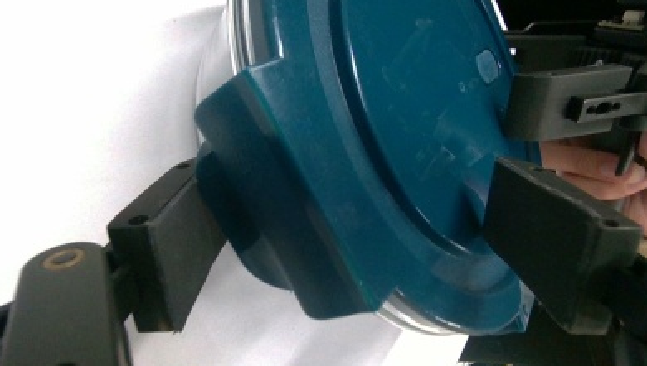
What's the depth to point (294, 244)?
6.8 centimeters
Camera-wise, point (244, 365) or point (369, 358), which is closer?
point (244, 365)
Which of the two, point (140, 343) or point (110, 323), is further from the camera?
point (140, 343)
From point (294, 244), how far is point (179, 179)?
3.2 centimeters
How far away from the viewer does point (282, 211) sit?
6.6 centimeters
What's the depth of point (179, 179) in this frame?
8.1 centimeters
